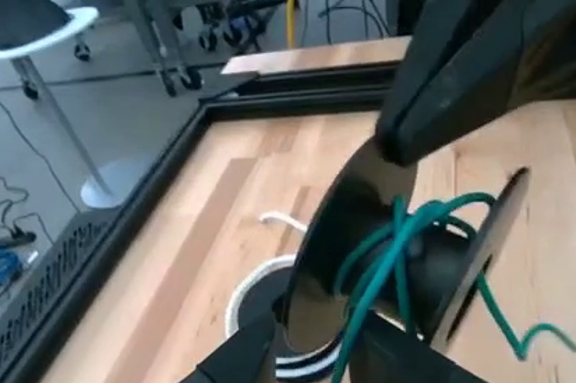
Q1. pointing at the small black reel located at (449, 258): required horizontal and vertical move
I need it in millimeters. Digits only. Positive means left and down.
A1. [-30, -18]

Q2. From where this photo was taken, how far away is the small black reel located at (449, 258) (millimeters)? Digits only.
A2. 104

